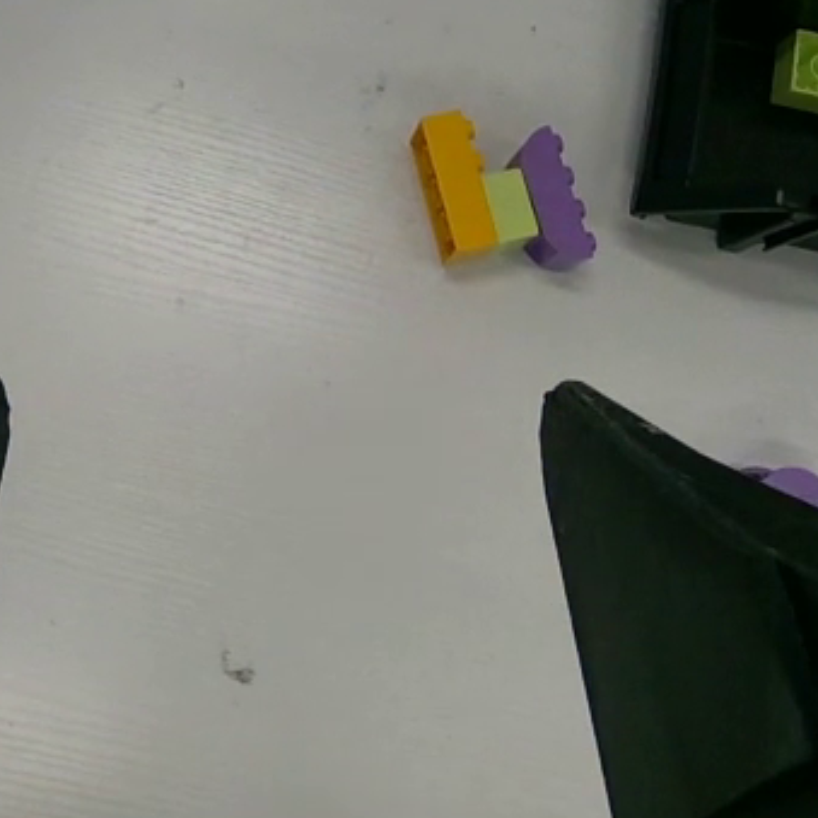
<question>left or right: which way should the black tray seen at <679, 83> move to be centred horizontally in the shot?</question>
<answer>left</answer>
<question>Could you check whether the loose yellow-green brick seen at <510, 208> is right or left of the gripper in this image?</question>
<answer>right</answer>
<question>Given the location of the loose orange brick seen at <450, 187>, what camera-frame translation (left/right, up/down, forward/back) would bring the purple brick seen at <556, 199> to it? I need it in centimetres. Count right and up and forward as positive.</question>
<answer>-5, 1, 0</answer>
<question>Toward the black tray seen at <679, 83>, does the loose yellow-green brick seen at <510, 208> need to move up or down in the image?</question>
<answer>up</answer>
